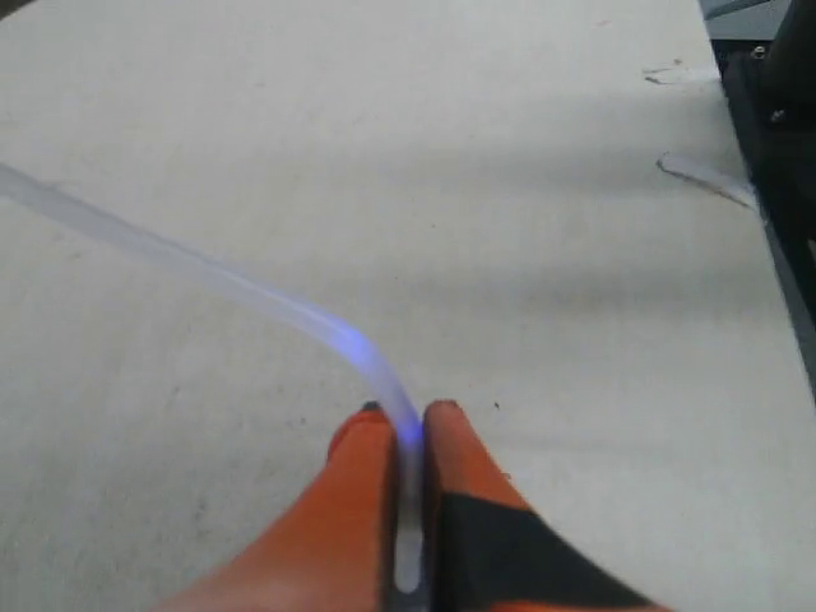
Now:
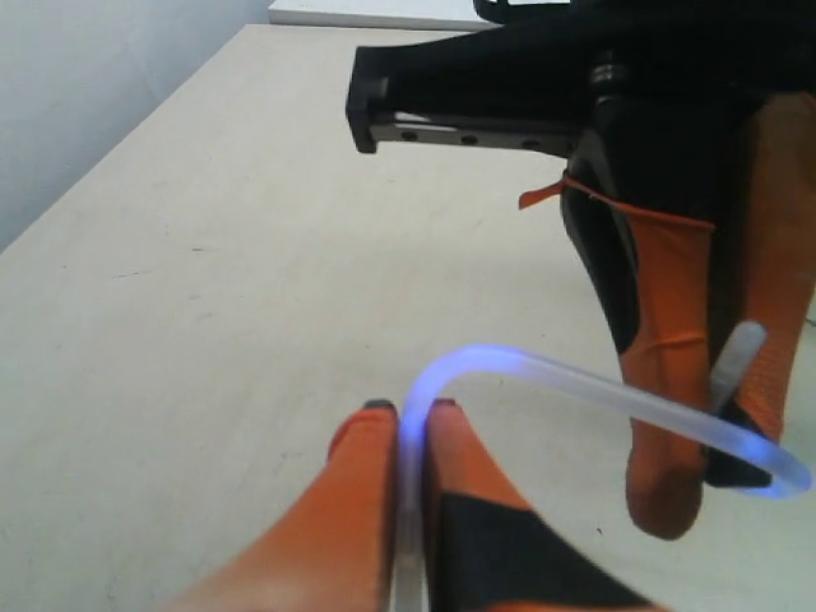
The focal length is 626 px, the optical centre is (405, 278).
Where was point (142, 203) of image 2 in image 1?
out of view
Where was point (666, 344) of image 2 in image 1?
moved
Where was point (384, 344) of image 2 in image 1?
[273, 258]
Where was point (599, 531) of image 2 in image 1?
[497, 405]
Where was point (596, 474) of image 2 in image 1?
[493, 351]
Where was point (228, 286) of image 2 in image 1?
[96, 220]
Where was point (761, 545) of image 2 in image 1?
[648, 390]
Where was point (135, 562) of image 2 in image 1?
[34, 516]
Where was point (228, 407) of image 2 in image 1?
[113, 346]
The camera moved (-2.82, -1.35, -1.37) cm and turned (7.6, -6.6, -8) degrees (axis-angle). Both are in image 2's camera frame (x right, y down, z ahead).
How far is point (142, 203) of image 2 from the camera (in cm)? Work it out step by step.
In image 1: out of view, so can't triangulate
Depth: about 63.2 cm
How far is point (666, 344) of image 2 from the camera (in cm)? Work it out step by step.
In image 1: it moved, so can't triangulate
Depth: about 14.5 cm
